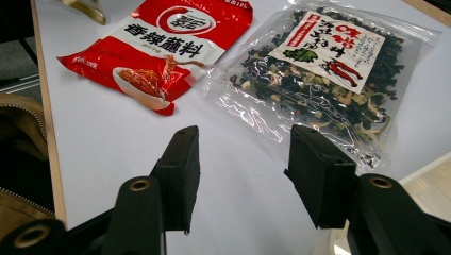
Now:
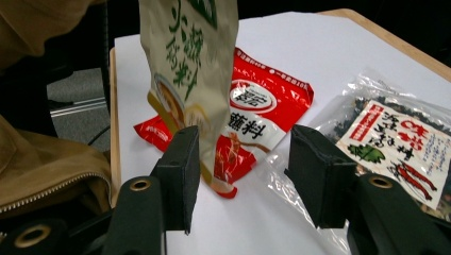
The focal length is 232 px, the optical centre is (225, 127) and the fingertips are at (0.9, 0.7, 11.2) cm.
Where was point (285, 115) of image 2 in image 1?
[225, 34]
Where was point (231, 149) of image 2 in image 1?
[165, 67]
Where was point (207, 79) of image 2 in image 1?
out of view
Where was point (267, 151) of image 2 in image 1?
[204, 66]
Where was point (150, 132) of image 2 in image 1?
[78, 62]
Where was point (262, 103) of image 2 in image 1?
[200, 26]
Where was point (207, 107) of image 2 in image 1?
out of view
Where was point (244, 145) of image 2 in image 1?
[180, 64]
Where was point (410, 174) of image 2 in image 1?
[339, 68]
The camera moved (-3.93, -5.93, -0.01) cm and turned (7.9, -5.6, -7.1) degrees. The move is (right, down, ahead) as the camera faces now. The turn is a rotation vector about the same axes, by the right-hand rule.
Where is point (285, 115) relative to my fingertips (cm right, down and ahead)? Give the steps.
Same point in image 1: (225, 34)
Lens distortion: small
Corrected for the turn = (225, 34) rotated by (-7.9, 5.6, 7.1) degrees = (256, 71)
Shift in y = 71 - 115 = -44 px
Pixels from centre = 71 - 127 = -56 px
Depth = (focal length * move down - pixels from centre * move ahead) / shift = (232 * (-5.93) - (-56) * (-0.01)) / (-44) = (-1375.76 - 0.56) / (-44) = -1376.32 / (-44) = 31.3 cm
Right of the camera = (x - centre x) * depth / focal length = (285 - 225) * 31.3 / 232 = 8.1 cm
Down from the camera = (y - centre y) * depth / focal length = (115 - 127) * 31.3 / 232 = -1.6 cm
Offset = (right, down, depth) - fingertips = (8.1, -1.6, 31.3) - (0.9, 0.7, 11.2) = (7.2, -2.3, 20.1) cm
Between the fingers? no
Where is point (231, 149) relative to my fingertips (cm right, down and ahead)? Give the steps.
Same point in image 1: (165, 67)
Lens distortion: small
Corrected for the turn = (165, 67) rotated by (-7.9, 5.6, 7.1) degrees = (195, 96)
Shift in y = 96 - 149 = -53 px
Pixels from centre = 96 - 127 = -31 px
Depth = (focal length * move down - pixels from centre * move ahead) / shift = (232 * (-5.93) - (-31) * (-0.01)) / (-53) = (-1375.76 - 0.31) / (-53) = -1376.07 / (-53) = 26.0 cm
Right of the camera = (x - centre x) * depth / focal length = (231 - 225) * 26.0 / 232 = 0.7 cm
Down from the camera = (y - centre y) * depth / focal length = (149 - 127) * 26.0 / 232 = 2.5 cm
Offset = (right, down, depth) - fingertips = (0.7, 2.5, 26.0) - (0.9, 0.7, 11.2) = (-0.2, 1.8, 14.8) cm
Between the fingers? no
